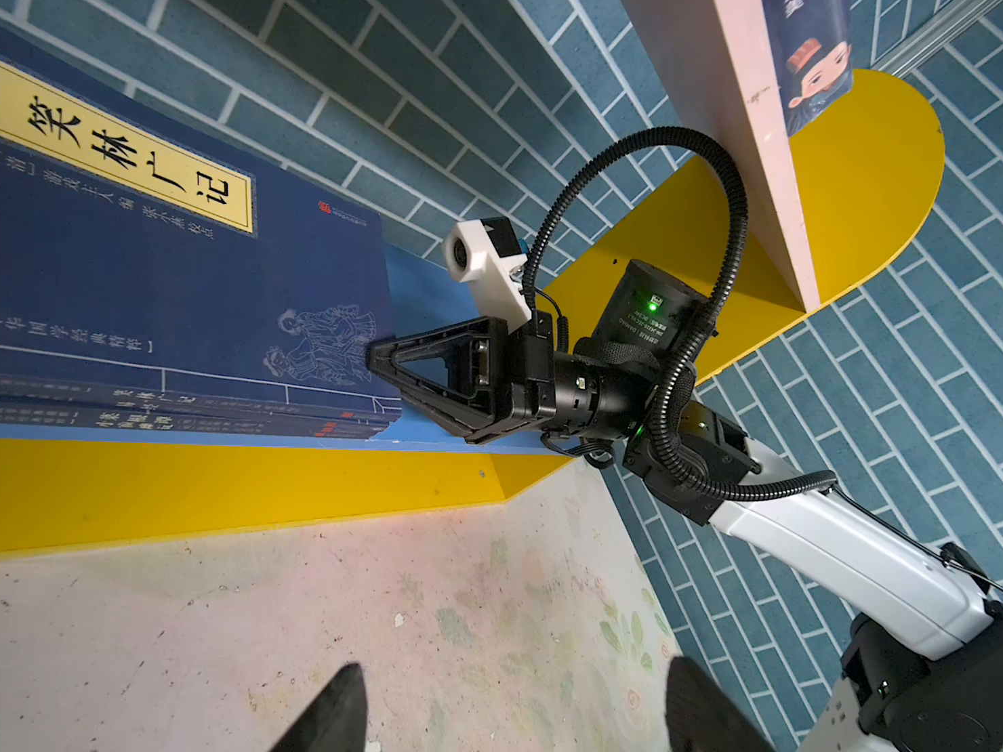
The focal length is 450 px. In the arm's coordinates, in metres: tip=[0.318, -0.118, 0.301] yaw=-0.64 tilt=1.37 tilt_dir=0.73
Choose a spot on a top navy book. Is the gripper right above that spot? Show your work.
Top navy book: pixel (101, 249)
Where the gripper would land: below the picture
Error right in the picture ≈ -0.130 m
Error up in the picture ≈ 0.141 m
Picture right, in the arm's axes = (cos(yaw), sin(yaw)) = (cos(-0.64), sin(-0.64)) = (0.802, -0.597)
Picture up, in the arm's axes = (-sin(yaw), cos(yaw)) = (0.597, 0.802)
Move = error right · picture right + error up · picture up = -0.130 · (0.802, -0.597) + 0.141 · (0.597, 0.802) = (-0.020, 0.191) m
Target = tip + move = (0.318, -0.118) + (-0.020, 0.191) = (0.298, 0.073) m
Distance to move = √((-0.020)² + 0.191²) = 0.192 m
Lined up (within 0.02 m)? 0.192 ≥ 0.02, so no
